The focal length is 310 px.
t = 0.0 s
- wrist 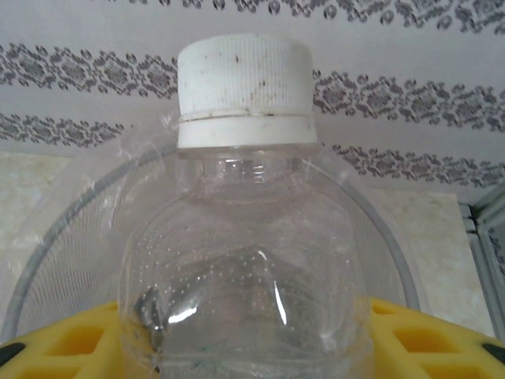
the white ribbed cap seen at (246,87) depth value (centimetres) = 9.5
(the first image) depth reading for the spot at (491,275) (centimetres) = 52.5
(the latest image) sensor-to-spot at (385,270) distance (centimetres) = 22.7
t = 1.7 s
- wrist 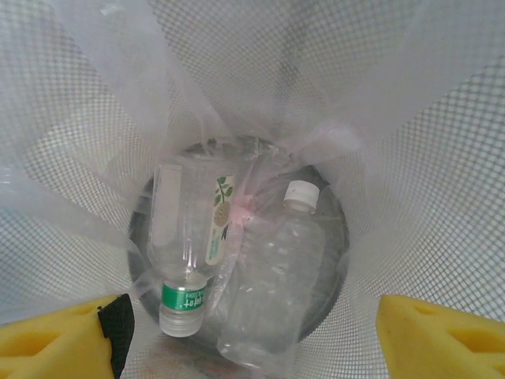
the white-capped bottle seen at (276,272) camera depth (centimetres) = 30.8
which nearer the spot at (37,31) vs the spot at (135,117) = spot at (37,31)
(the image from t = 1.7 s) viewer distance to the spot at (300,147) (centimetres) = 26.2
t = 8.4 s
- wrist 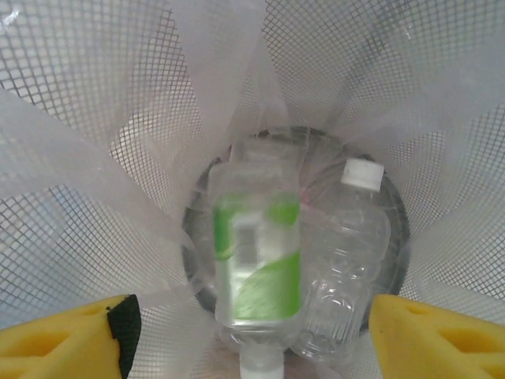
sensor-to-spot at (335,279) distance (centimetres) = 29.8
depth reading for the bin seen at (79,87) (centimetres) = 10.7
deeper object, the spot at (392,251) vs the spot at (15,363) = spot at (392,251)
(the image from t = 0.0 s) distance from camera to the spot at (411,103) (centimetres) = 41.3
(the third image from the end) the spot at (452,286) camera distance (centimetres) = 48.8
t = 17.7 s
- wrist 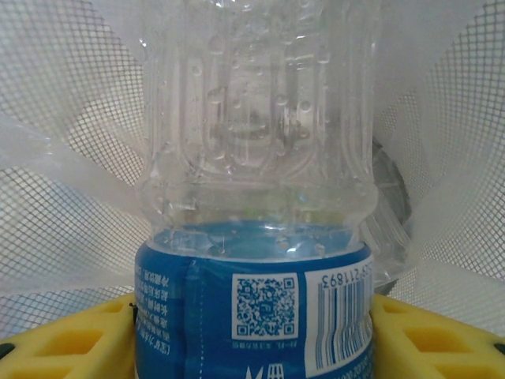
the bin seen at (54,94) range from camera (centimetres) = 13.7
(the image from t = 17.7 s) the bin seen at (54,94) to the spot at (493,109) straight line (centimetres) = 18.2
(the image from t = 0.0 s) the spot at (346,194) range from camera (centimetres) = 24.9
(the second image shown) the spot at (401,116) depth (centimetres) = 12.8
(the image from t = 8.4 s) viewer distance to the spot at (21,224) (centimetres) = 12.0
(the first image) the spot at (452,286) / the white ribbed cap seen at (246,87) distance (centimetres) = 53.8
